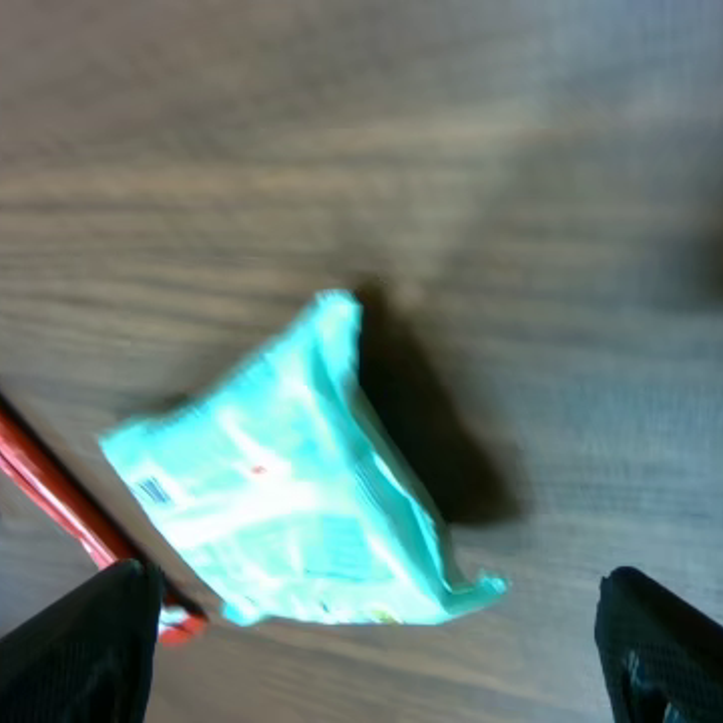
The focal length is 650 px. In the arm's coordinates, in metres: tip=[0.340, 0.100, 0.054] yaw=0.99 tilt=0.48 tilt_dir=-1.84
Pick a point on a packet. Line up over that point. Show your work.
Packet: pixel (278, 491)
Going straight down, the gripper lands at: (508, 387)
Offset right in the picture ≈ -0.048 m
Offset up in the picture ≈ -0.034 m
Picture right, in the arm's axes = (cos(yaw), sin(yaw)) = (cos(0.99), sin(0.99)) = (0.549, 0.836)
Picture up, in the arm's axes = (-sin(yaw), cos(yaw)) = (-0.836, 0.549)
Move = offset right × picture right + offset up × picture up = -0.048 × (0.549, 0.836) + (-0.034) × (-0.836, 0.549) = (0.002, -0.059) m
Goal = tip + move = (0.340, 0.100) + (0.002, -0.059) = (0.342, 0.041) m
Distance to move = √(0.002² + (-0.059)²) = 0.059 m
Lined up to begin with (within 0.02 m)? 0.059 ≥ 0.02, so no
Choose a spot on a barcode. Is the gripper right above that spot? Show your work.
Barcode: pixel (149, 485)
Going straight down, the gripper lands at: (508, 387)
Offset right in the picture ≈ -0.097 m
Offset up in the picture ≈ -0.054 m
Picture right, in the arm's axes = (cos(yaw), sin(yaw)) = (cos(0.99), sin(0.99)) = (0.549, 0.836)
Picture up, in the arm's axes = (-sin(yaw), cos(yaw)) = (-0.836, 0.549)
Move = offset right × picture right + offset up × picture up = -0.097 × (0.549, 0.836) + (-0.054) × (-0.836, 0.549) = (-0.008, -0.111) m
Goal = tip + move = (0.340, 0.100) + (-0.008, -0.111) = (0.332, -0.011) m
Distance to move = √((-0.008)² + (-0.111)²) = 0.111 m
Lined up (within 0.02 m)? 0.111 ≥ 0.02, so no
